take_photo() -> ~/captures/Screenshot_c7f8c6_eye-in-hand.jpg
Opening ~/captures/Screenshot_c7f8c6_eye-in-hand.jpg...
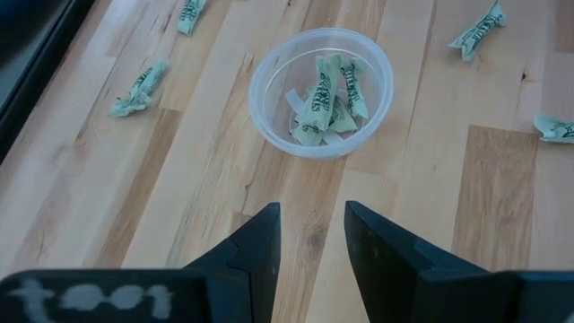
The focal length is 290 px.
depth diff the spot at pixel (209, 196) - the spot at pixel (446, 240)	58mm
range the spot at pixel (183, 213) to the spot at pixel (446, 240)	219mm
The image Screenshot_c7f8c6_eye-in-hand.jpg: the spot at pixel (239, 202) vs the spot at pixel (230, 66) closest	the spot at pixel (239, 202)
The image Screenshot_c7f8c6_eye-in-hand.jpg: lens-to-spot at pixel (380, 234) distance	76mm
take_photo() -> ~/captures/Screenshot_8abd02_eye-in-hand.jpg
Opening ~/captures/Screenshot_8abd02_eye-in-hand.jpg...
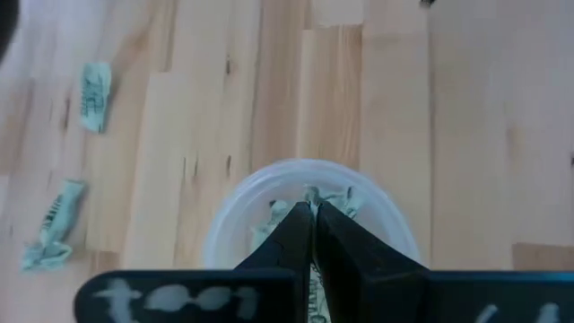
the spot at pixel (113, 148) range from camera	241mm
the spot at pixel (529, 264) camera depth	163mm
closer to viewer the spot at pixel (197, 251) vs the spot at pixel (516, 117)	the spot at pixel (516, 117)
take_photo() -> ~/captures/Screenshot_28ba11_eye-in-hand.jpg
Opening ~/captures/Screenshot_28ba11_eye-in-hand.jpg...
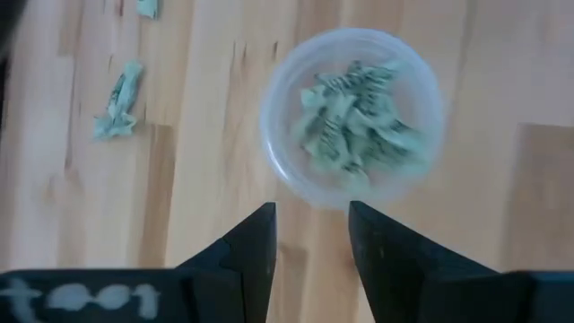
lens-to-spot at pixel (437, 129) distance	157mm
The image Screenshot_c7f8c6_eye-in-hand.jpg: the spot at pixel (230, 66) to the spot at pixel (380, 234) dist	278mm
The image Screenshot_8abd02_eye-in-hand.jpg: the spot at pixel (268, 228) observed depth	162mm
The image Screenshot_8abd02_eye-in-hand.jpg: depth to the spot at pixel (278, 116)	212mm
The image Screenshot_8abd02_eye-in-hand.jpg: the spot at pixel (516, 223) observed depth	168mm
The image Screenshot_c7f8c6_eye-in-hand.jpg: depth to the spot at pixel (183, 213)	267mm
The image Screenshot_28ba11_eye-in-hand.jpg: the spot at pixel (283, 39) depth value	235mm
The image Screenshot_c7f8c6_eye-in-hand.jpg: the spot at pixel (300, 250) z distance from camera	231mm
